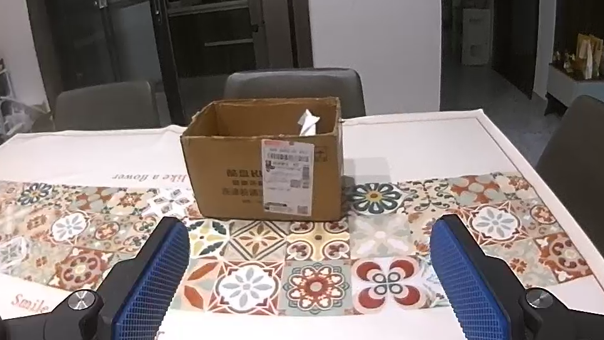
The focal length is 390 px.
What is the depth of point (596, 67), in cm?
200.6
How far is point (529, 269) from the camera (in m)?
0.425
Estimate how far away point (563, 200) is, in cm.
59.6
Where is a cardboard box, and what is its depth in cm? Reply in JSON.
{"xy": [225, 143], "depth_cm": 54.1}
